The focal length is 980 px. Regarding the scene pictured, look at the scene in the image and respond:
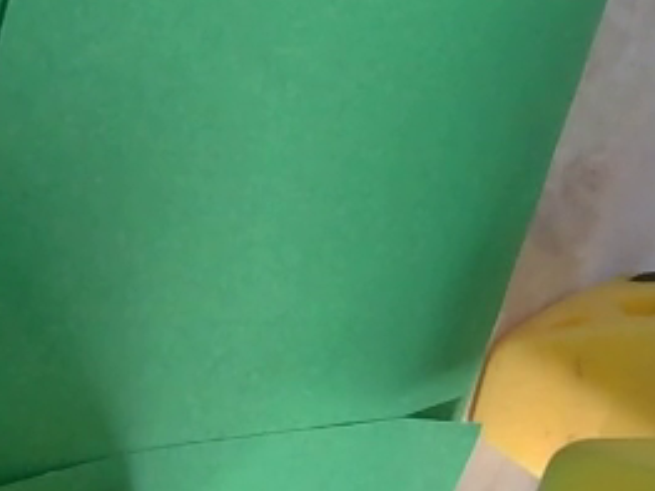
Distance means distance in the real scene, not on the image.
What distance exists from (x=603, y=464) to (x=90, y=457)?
51 millimetres

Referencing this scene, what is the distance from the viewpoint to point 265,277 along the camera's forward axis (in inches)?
3.94

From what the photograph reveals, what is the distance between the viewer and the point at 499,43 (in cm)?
12.5

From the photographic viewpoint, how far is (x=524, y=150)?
5.52 inches

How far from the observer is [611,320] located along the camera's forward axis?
14.8 centimetres

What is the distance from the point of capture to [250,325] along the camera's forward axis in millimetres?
101

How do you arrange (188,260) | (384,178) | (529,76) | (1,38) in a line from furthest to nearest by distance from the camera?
(529,76)
(384,178)
(188,260)
(1,38)

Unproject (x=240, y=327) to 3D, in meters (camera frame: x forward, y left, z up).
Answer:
(0.100, 0.009, -0.008)

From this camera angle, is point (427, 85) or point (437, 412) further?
point (437, 412)

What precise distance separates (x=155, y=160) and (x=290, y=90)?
0.018 m

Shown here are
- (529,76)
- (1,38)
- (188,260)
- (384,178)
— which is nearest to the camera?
(1,38)

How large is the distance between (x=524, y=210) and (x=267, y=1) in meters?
0.070

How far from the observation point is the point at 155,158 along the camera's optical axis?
0.082 m

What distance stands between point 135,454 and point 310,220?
0.030 metres

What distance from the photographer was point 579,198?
16.4 cm

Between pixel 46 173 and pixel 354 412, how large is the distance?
0.063 metres

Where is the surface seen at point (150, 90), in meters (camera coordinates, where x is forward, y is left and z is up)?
(0.079, 0.014, 0.013)

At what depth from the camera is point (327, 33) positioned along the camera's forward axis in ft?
0.314

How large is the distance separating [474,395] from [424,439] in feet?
0.053

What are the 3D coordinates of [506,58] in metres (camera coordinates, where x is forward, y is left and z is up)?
(0.128, -0.022, 0.023)

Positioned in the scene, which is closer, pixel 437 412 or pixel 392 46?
pixel 392 46

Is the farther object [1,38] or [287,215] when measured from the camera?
[287,215]

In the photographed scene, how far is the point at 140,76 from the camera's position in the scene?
0.255 feet
